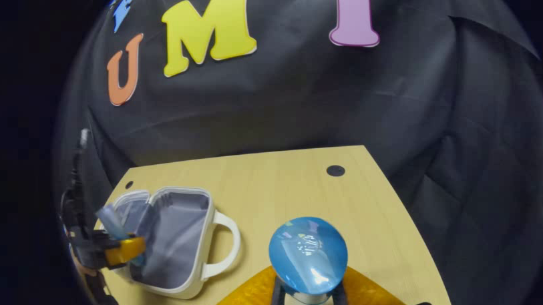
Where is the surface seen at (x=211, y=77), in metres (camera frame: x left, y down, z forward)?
(0.189, -0.265, 0.628)

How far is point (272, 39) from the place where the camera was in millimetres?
549

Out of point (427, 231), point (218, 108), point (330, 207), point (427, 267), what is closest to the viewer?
point (427, 267)

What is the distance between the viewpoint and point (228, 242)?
43.0 cm

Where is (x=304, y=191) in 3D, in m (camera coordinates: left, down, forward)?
(-0.088, 0.117, 0.579)

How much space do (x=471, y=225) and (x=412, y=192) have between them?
0.393 meters

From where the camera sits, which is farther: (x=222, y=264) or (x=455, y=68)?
(x=455, y=68)

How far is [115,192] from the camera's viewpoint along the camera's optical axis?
65.2cm

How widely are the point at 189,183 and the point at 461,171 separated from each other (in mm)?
1096

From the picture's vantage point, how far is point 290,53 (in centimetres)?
57.2

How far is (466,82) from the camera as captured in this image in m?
0.571

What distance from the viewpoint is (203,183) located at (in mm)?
649

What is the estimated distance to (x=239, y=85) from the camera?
2.095 feet

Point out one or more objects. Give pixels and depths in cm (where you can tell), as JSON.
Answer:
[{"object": "table", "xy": [306, 191], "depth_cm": 57.8}, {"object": "rounded blue cap", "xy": [307, 255]}]

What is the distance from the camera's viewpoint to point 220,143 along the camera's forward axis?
30.35 inches

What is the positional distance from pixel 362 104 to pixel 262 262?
0.616 meters

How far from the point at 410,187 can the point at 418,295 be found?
2.629ft

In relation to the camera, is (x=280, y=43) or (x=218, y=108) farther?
(x=218, y=108)
